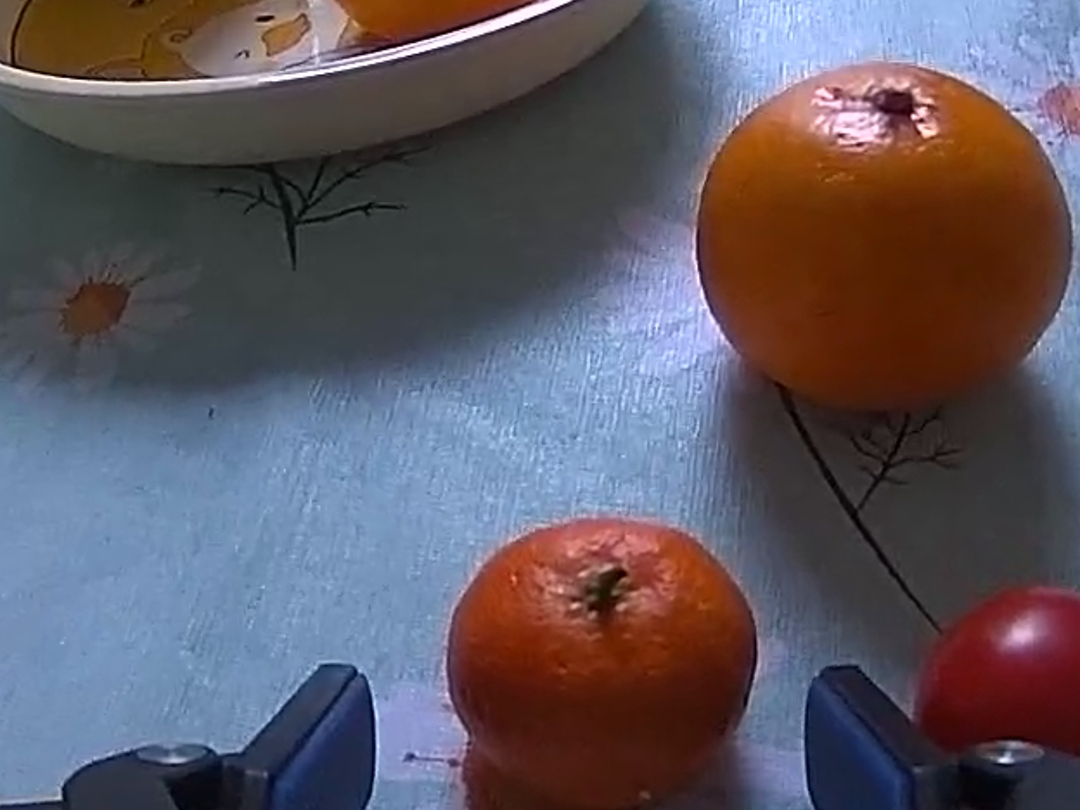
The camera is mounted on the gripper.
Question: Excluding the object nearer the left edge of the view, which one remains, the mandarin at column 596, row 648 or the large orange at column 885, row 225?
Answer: the large orange

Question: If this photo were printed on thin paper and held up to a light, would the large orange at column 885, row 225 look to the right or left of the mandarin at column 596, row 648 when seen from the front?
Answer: right

